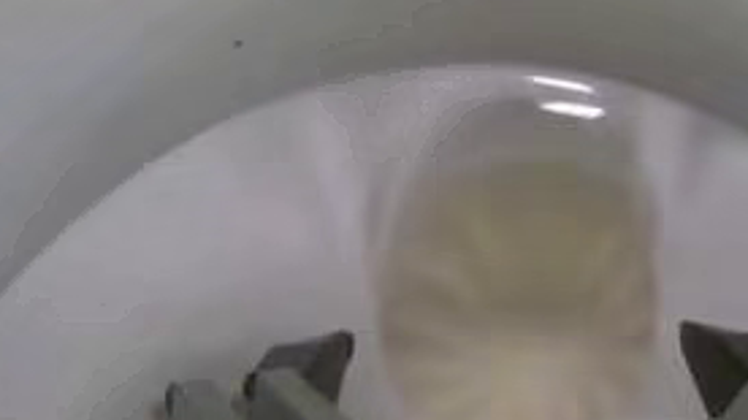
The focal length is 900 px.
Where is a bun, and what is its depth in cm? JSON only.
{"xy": [518, 280], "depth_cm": 26.7}
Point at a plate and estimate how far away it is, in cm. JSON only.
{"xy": [115, 348], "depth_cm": 24.3}
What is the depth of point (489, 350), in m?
0.26
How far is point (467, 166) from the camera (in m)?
0.27
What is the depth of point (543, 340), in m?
0.27
